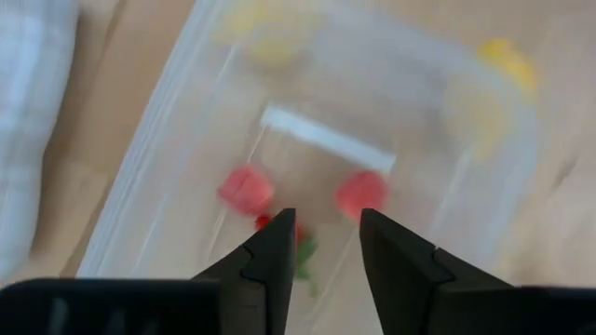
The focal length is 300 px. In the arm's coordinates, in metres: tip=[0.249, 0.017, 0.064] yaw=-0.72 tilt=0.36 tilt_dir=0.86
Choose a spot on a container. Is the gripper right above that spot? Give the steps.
Container: at (187, 122)
Going straight down, the gripper lands at: (318, 204)
Error right in the picture ≈ -0.077 m
Error up in the picture ≈ 0.048 m
Picture right, in the arm's axes = (cos(yaw), sin(yaw)) = (cos(-0.72), sin(-0.72)) = (0.752, -0.659)
Picture up, in the arm's axes = (-sin(yaw), cos(yaw)) = (0.659, 0.752)
Move = error right · picture right + error up · picture up = -0.077 · (0.752, -0.659) + 0.048 · (0.659, 0.752) = (-0.026, 0.087) m
Goal = tip + move = (0.249, 0.017) + (-0.026, 0.087) = (0.223, 0.104) m
Length of the move = √((-0.026)² + 0.087²) = 0.091 m
Lined up (within 0.02 m)? 0.091 ≥ 0.02, so no
